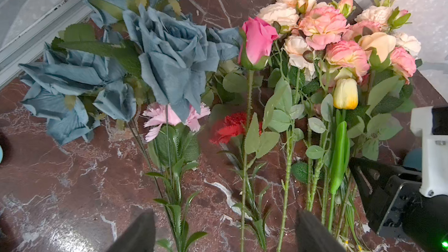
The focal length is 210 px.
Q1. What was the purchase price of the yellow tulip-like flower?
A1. The price of the flower cannot be determined from the photo.

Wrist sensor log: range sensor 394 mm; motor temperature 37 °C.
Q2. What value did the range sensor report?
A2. 394 mm.

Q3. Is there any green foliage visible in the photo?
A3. Yes, green foliage is visible in the photo.

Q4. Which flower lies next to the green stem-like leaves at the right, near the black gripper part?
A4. The yellow tulip-like flower lies next to those green leaves.

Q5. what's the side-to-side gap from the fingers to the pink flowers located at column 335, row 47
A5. right 16.5 cm

